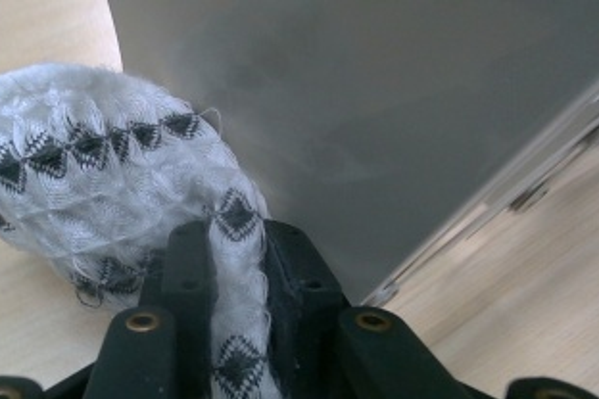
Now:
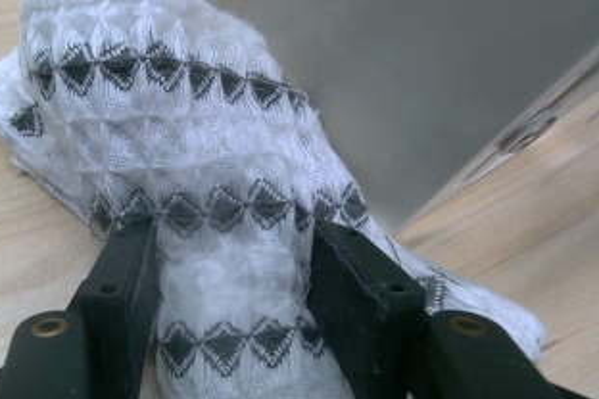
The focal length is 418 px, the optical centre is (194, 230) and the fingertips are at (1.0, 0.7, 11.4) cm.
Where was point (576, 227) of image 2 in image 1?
[477, 318]
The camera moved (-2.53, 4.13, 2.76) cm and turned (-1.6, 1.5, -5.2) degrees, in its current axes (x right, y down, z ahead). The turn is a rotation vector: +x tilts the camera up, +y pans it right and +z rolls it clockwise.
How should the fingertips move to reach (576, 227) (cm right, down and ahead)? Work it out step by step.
In image 1: (477, 318)
Lens distortion: small
Corrected for the turn = (477, 318) rotated by (1.6, -1.5, 5.2) degrees = (451, 329)
Shift in x = 451 - 576 = -125 px
Pixels from centre = 451 - 194 = 257 px
Depth = (focal length · move right - pixels from centre · move ahead) / shift = (418 · (-2.53) - 257 · 2.76) / (-125) = (-1057.54 - 709.32) / (-125) = -1766.86 / (-125) = 14.1 cm
Right of the camera = (x - centre x) · depth / focal length = (576 - 194) · 14.1 / 418 = 12.9 cm
Down from the camera = (y - centre y) · depth / focal length = (227 - 230) · 14.1 / 418 = -0.1 cm
Offset = (right, down, depth) - fingertips = (12.9, -0.1, 14.1) - (1.0, 0.7, 11.4) = (11.9, -0.8, 2.7) cm
If I closed now, would that point be between the fingertips? no
